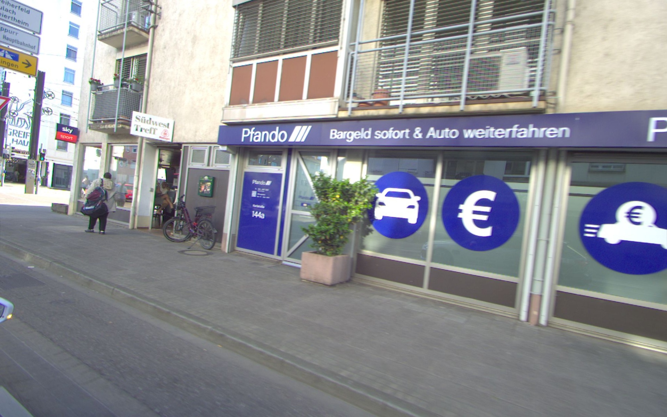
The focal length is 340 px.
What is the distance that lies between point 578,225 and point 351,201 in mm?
3515

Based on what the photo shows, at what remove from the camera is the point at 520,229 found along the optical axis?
17.4 ft

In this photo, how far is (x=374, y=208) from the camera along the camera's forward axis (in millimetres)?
6508

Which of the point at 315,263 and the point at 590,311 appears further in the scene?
the point at 315,263

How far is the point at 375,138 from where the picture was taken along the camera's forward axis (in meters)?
5.97

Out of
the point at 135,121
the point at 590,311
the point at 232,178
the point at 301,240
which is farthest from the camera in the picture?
the point at 135,121

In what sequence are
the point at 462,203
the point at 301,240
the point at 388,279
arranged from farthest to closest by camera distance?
the point at 301,240 → the point at 388,279 → the point at 462,203

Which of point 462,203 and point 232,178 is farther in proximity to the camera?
point 232,178

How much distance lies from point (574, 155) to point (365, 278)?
12.5ft

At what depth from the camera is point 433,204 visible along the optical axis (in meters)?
5.91

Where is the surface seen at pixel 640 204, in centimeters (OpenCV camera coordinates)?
(409, -17, 459)

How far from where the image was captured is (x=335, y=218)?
19.4 feet

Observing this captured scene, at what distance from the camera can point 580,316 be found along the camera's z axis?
4.86 m

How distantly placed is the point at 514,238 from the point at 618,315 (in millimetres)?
1575

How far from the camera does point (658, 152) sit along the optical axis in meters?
4.34

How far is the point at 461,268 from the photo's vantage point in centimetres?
569

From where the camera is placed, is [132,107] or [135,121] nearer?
[135,121]

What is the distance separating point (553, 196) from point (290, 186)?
4901mm

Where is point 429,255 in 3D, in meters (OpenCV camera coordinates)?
(1.65, 0.63, 5.95)

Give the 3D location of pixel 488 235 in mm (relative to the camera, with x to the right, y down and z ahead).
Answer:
(2471, 269, 5530)

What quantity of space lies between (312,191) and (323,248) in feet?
3.63

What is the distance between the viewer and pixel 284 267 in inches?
288

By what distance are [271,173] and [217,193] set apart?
1.87 m
